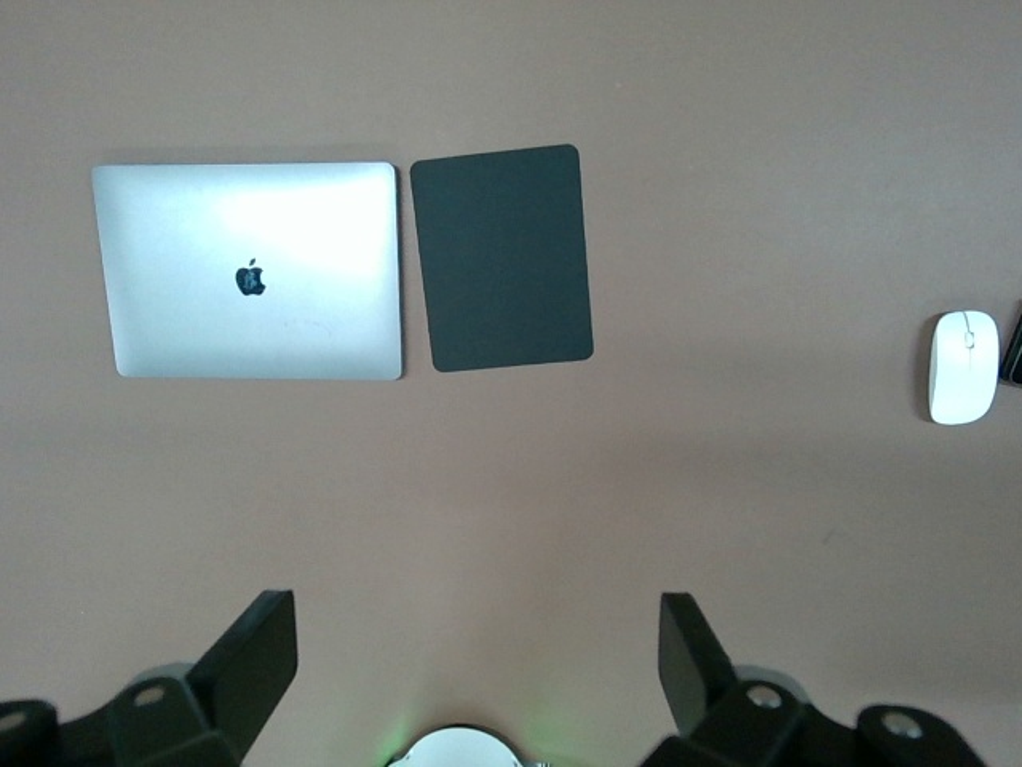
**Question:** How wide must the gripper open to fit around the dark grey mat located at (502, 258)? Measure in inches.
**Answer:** about 6.3 in

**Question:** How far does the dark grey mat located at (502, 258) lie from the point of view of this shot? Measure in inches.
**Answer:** about 24.0 in

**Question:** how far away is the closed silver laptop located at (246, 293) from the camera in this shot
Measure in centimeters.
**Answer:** about 62.0 cm

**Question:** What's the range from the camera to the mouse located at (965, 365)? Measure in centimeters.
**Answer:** about 58.8 cm

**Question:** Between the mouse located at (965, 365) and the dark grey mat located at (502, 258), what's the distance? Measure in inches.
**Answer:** about 18.0 in

